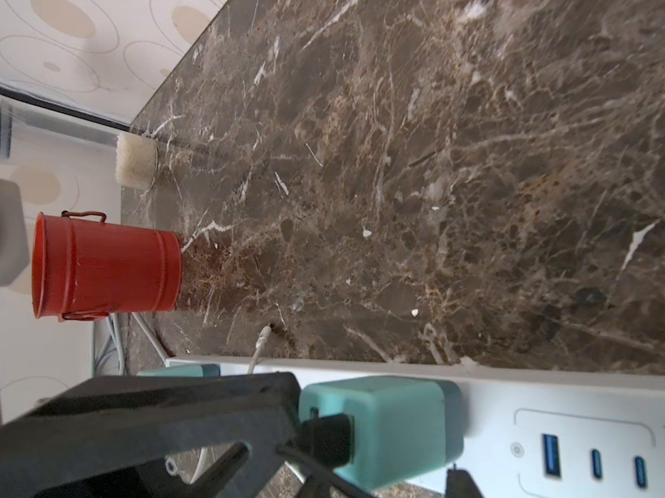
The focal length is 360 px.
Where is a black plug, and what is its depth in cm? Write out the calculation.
Pixel: (327, 439)
Edges: (298, 442), (353, 441)
Apparent size = sqrt((353 - 298)^2 + (442 - 441)^2) = 55 px
Actual size ≈ 1.6 cm
Distance from the camera = focal length * actual size / apparent size = 360 * 1.6 / 55 = 10.5 cm
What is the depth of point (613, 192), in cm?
13.4
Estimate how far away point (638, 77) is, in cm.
13.0
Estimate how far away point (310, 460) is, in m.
0.10
